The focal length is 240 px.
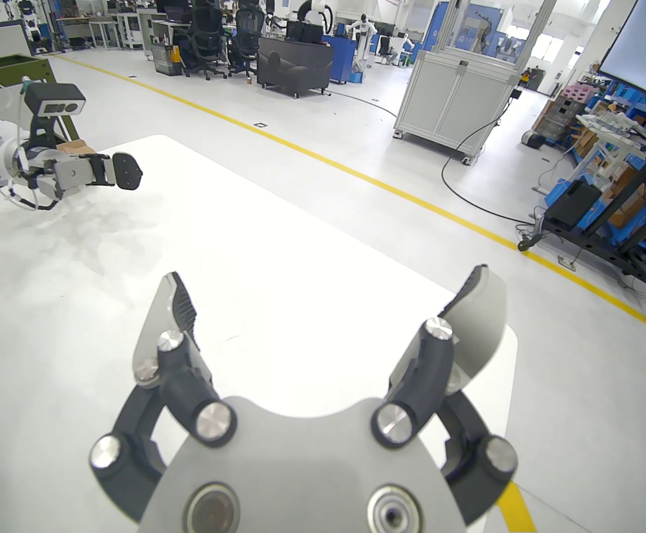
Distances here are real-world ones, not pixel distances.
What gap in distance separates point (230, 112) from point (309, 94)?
4.972 feet

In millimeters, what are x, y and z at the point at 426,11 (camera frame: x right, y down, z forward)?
(2474, -5288, 4720)

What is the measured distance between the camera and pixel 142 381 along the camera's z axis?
7.5 cm

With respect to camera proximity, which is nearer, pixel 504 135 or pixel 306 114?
pixel 306 114

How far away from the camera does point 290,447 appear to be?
2.06 inches

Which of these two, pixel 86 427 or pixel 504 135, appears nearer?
pixel 86 427

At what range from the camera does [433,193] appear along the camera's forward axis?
1.986 metres

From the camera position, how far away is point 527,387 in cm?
93.1

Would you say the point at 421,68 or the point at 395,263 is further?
the point at 421,68

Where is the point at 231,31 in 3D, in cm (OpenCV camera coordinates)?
(-118.5, -331.3, 333.8)

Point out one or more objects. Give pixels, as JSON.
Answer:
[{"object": "carton", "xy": [75, 147]}]

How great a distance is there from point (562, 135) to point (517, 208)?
3273mm

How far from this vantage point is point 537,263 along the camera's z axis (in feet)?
5.004

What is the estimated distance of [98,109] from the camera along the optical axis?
2274 mm

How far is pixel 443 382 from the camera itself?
0.063 metres

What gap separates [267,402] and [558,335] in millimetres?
1612

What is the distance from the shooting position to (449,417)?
0.078 m

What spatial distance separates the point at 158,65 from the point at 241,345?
15.792 feet
